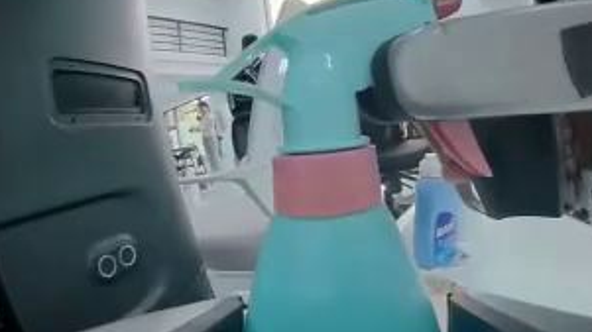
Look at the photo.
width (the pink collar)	2.1 cm
